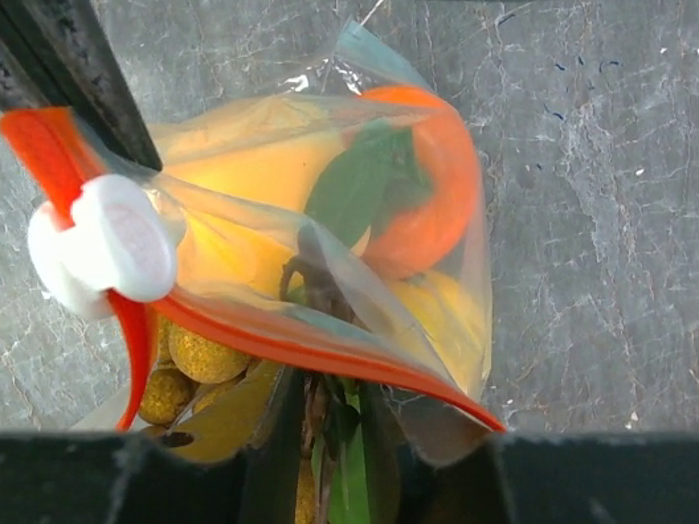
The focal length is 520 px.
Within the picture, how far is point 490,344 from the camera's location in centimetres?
32.1

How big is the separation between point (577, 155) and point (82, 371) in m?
0.32

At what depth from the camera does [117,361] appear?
289 mm

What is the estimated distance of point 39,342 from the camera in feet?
0.92

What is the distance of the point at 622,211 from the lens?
0.33 meters

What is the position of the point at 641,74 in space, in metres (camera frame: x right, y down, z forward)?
(0.176, -0.113, 0.317)

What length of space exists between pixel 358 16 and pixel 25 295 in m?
0.24

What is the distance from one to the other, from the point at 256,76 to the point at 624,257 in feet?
0.82

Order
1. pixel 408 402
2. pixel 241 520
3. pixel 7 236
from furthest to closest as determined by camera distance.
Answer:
pixel 7 236, pixel 408 402, pixel 241 520

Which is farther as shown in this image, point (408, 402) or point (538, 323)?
point (538, 323)

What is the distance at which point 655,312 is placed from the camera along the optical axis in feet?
1.11

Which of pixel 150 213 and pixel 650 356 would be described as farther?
pixel 650 356

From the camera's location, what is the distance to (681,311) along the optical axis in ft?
1.12

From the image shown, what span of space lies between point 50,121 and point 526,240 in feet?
0.96

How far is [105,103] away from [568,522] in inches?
2.81

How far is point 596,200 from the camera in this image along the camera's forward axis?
0.32 metres

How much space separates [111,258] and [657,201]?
0.35 m

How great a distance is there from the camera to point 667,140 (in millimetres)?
325

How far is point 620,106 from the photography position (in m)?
0.32

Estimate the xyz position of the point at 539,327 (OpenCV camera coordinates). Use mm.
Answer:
(120, 42, 327)

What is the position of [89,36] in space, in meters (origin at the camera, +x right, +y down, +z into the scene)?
(-0.032, -0.028, 0.063)

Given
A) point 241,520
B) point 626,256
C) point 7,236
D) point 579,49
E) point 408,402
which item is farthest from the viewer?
point 626,256
